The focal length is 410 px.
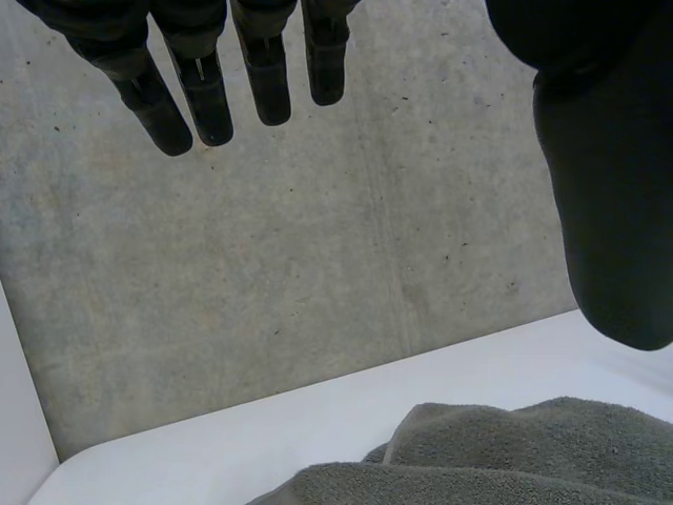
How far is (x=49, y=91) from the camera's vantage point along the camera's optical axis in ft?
1.879

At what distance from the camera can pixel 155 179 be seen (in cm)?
60.8

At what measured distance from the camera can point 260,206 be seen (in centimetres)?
64.0

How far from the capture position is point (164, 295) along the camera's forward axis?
2.057 feet

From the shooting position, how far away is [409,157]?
67.5 centimetres

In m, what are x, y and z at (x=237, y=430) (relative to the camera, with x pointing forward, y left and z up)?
(0.589, 0.144, -0.251)

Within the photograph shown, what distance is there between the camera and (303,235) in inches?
25.83

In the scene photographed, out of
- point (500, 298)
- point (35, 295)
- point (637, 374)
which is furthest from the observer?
point (500, 298)

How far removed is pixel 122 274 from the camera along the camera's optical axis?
0.613m

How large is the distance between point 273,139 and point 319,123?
7.5 cm

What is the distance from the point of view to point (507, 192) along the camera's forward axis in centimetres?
71.3

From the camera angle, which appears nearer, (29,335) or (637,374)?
(637,374)

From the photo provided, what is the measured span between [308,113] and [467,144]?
27.0cm

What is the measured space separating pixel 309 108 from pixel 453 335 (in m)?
0.449

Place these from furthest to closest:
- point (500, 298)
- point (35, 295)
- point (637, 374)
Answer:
point (500, 298), point (35, 295), point (637, 374)

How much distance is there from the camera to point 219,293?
2.103 ft

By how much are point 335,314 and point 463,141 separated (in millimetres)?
357

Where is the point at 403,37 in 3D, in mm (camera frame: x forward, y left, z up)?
(654, -105, 349)

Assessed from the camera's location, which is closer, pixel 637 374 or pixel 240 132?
pixel 637 374

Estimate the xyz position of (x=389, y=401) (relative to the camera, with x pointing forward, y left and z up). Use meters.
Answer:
(0.586, -0.074, -0.207)

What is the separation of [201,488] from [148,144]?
1.535 ft
